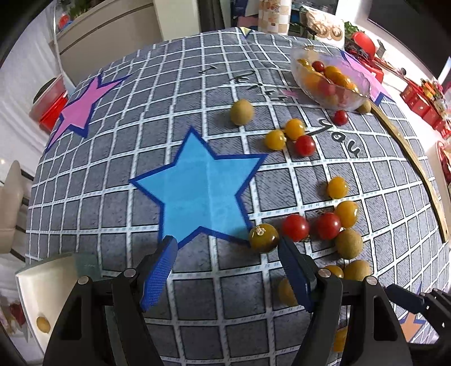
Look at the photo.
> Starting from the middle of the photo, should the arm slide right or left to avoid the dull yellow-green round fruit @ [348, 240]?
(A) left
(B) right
A
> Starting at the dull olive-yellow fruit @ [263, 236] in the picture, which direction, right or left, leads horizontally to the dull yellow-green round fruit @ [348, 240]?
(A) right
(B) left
A
